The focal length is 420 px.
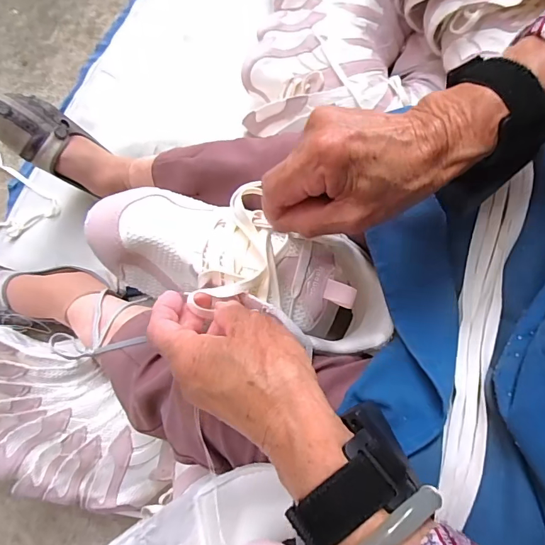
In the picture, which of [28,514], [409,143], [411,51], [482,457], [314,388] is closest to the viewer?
[314,388]

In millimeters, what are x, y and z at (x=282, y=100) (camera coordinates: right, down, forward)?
(16, -265, 646)

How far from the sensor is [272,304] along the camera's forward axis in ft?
1.009

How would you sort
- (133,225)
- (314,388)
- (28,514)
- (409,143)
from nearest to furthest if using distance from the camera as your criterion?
(314,388), (409,143), (133,225), (28,514)

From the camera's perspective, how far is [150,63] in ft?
2.718

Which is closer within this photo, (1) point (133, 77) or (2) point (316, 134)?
(2) point (316, 134)

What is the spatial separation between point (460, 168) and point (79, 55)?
860 millimetres

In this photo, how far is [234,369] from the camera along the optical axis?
0.215 meters

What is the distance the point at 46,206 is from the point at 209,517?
2.024 ft

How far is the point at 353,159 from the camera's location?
0.727 ft

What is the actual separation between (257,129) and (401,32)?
0.950 ft

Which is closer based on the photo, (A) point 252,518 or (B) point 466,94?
(B) point 466,94

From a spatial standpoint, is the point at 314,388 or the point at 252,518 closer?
the point at 314,388

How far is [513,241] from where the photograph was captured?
1.037 feet

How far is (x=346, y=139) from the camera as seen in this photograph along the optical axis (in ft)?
0.720

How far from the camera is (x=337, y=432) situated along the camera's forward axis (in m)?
0.196

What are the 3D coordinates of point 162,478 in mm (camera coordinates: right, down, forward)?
(-132, 247, 504)

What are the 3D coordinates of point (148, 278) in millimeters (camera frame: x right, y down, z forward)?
(-102, 5, 344)

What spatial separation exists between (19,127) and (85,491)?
474mm

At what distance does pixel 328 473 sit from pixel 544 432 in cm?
16.3

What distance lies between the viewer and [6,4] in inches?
35.12

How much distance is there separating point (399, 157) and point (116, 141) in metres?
0.652

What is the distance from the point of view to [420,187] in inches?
9.26
